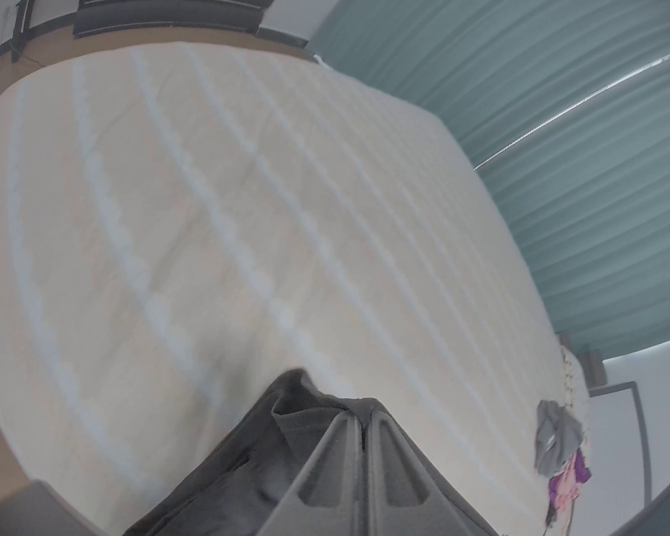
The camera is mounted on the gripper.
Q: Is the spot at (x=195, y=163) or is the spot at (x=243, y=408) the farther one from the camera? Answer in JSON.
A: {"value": "spot at (x=195, y=163)"}
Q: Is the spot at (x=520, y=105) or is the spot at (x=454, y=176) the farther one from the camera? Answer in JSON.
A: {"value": "spot at (x=520, y=105)"}
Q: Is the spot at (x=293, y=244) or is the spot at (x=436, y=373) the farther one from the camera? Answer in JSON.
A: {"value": "spot at (x=436, y=373)"}
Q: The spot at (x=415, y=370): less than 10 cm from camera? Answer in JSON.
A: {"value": false}
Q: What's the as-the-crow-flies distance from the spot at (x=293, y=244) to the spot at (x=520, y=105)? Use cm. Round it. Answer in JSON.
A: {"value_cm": 161}
